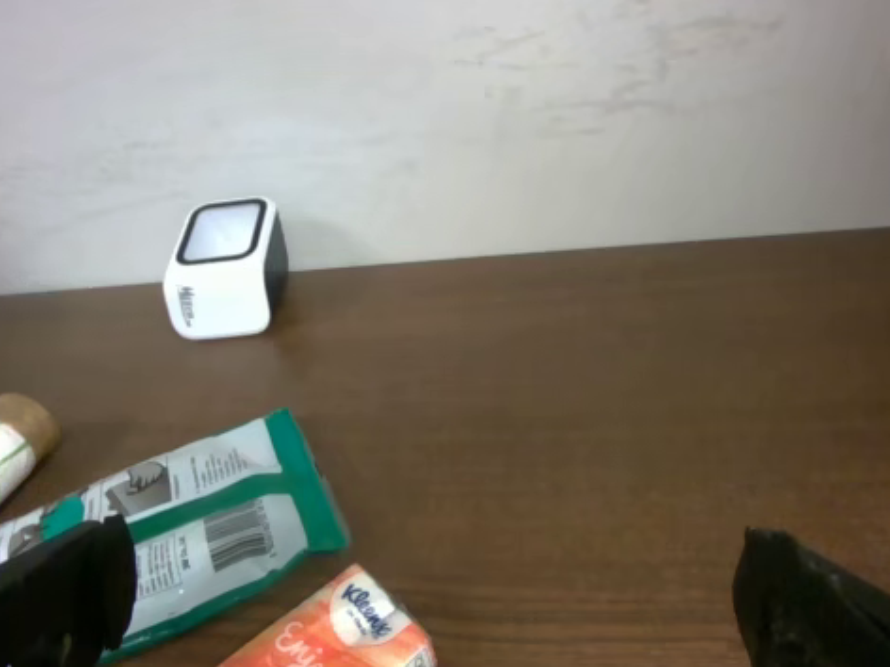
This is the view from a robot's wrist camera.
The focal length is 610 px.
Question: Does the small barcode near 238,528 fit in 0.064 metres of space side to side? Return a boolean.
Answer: true

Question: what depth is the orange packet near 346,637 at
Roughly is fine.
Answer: 24 centimetres

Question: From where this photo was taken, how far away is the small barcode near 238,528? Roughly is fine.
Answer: 32 centimetres

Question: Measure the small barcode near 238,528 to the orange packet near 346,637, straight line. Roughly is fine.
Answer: 10 centimetres

